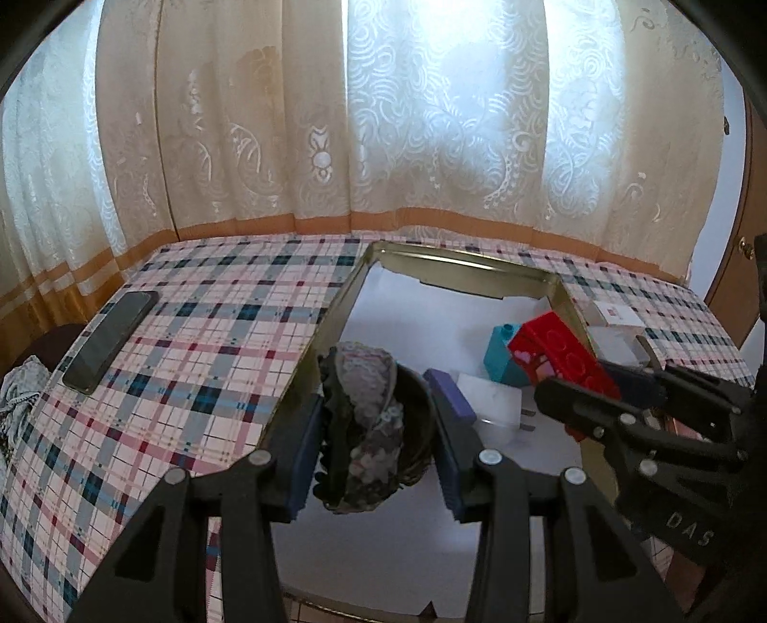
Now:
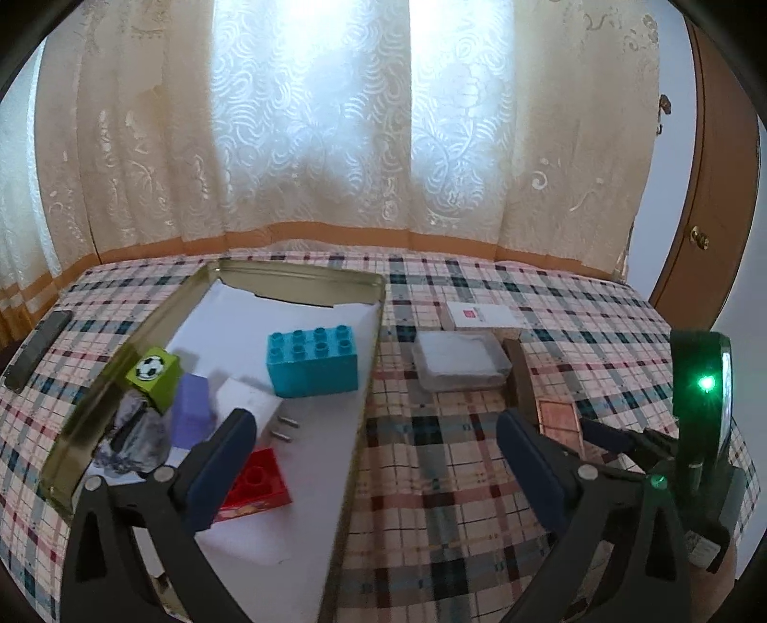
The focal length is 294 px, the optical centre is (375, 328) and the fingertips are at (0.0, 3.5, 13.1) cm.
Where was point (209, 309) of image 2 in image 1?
[375, 295]
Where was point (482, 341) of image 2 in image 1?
[623, 337]
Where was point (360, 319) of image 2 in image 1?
[533, 313]
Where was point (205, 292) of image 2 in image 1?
[365, 275]
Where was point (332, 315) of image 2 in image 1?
[504, 307]
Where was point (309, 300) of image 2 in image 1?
[479, 291]
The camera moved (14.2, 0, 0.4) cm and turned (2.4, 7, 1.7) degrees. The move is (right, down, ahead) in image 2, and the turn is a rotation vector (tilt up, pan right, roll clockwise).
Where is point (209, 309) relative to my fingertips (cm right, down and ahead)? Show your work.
Same point in image 1: (375, 295)
Lens distortion: too large to triangulate
Depth by eye: about 27.2 cm
Right of the camera: about -17.3 cm
Down from the camera: about -1.9 cm
Offset = (right, down, depth) - fingertips = (-17.3, -1.9, 27.2) - (0.0, 3.5, 13.1) = (-17.3, -5.4, 14.1) cm
Would the fingertips close on that exact spot? no
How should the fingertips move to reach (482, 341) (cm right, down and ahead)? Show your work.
Same point in image 1: (623, 337)
Lens distortion: too large to triangulate
Depth by eye: about 25.2 cm
Right of the camera: about 9.7 cm
Down from the camera: about 1.2 cm
Offset = (right, down, depth) - fingertips = (9.7, 1.2, 25.2) - (0.0, 3.5, 13.1) = (9.7, -2.3, 12.1) cm
Would the fingertips close on that exact spot? no
